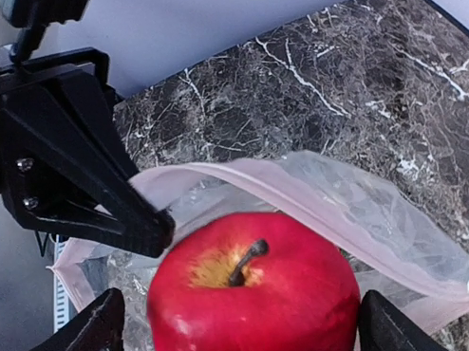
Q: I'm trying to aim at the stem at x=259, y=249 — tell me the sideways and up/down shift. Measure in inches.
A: right 0.2 in; up 0.7 in
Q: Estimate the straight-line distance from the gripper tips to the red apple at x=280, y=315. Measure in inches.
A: 0.8 in
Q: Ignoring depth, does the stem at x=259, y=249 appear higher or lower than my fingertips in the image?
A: higher
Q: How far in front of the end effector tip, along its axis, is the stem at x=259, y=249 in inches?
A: 0.4 in
